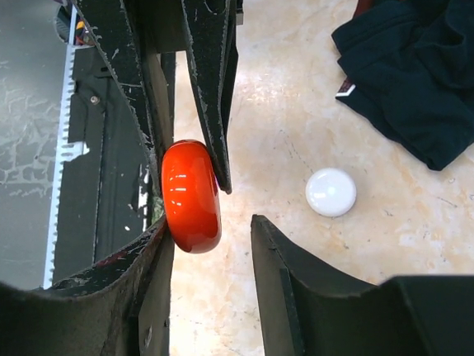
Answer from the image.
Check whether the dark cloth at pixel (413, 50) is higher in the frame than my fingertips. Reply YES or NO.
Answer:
YES
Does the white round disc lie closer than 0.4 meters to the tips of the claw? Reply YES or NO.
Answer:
YES
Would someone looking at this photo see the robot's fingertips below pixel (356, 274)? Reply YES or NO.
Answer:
NO
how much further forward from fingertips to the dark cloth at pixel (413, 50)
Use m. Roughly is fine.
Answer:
approximately 0.21 meters
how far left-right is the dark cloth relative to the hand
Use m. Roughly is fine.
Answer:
right: 0.19 meters
